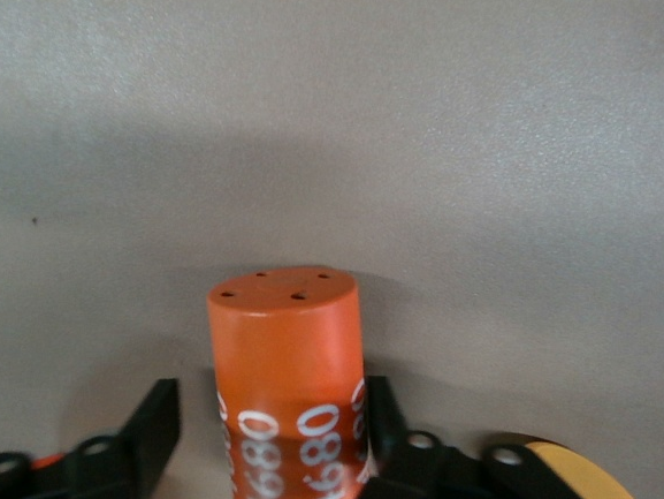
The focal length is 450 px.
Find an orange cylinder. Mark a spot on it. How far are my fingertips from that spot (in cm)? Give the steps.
Where the fingertips would meet: pixel (273, 397), depth ~ 16.4 cm
Orange cylinder: pixel (287, 333), depth ~ 11.9 cm
Forward = object depth - fingertip depth = 11.9 - 16.4 = -4.5 cm
Right of the fingertips ~ 0.6 cm
Down from the fingertips ~ -3.4 cm
Total distance = sqrt(forward**2 + right**2 + down**2) = sqrt((-4.5)**2 + 0.6**2 + (-3.4)**2) = 5.7 cm
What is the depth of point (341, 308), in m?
0.12
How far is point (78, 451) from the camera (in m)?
0.11
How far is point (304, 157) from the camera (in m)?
0.15
